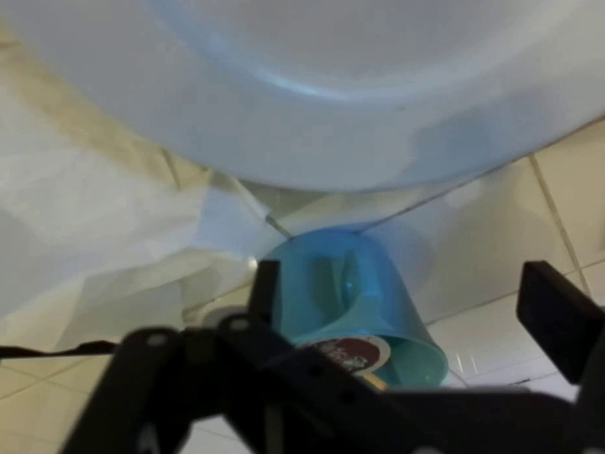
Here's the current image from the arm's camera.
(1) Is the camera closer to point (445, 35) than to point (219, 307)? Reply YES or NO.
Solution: YES
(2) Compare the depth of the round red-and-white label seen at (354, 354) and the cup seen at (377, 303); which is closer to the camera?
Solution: cup
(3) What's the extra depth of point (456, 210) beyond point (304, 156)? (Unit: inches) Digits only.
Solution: 2
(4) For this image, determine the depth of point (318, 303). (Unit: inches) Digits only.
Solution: 7
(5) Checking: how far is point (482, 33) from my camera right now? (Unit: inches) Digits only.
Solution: 6
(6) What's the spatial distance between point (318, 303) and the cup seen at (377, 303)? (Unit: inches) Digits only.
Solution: 1
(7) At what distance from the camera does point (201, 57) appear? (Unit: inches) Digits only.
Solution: 6
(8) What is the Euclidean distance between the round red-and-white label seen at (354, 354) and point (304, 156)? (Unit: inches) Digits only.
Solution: 4
